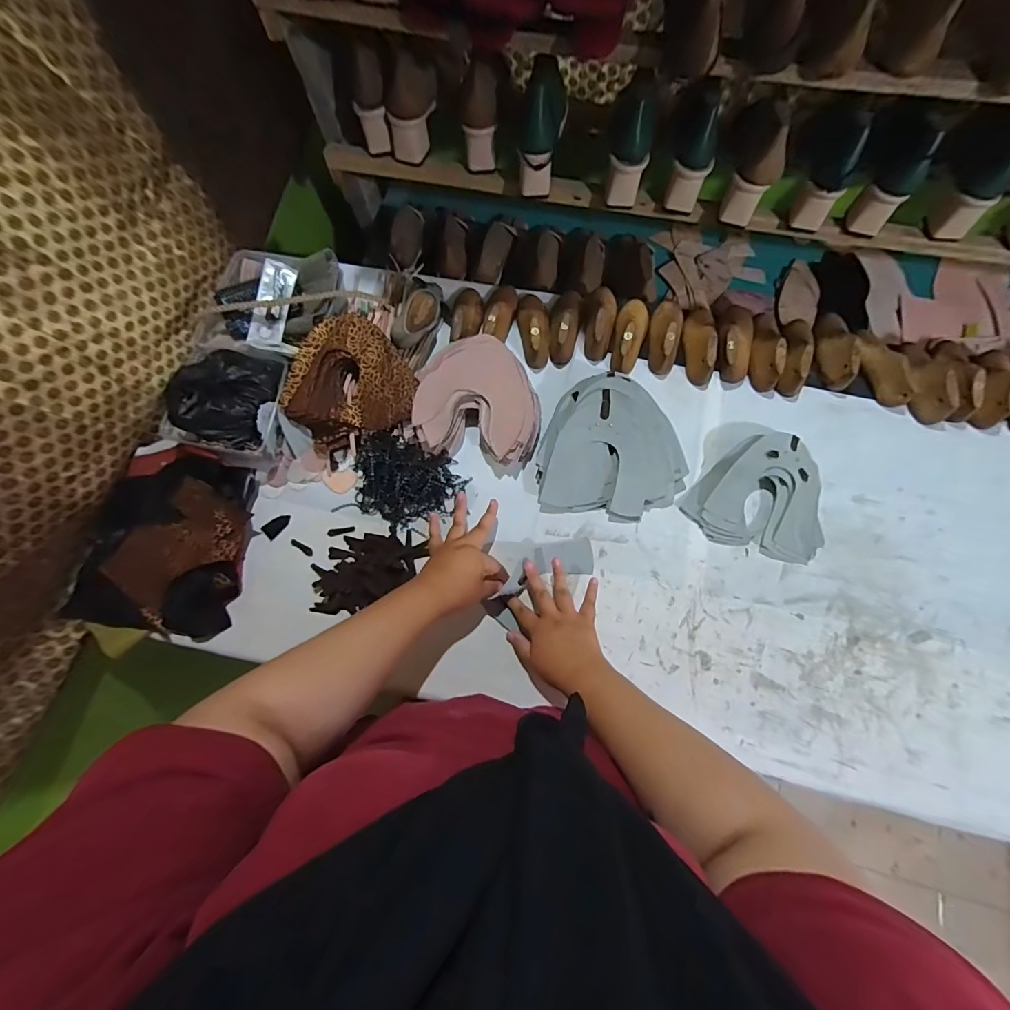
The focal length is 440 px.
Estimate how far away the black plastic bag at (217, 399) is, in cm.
65.3
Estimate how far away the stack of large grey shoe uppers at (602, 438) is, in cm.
65.6
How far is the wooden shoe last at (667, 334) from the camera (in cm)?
71.7
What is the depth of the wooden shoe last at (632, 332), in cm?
72.0
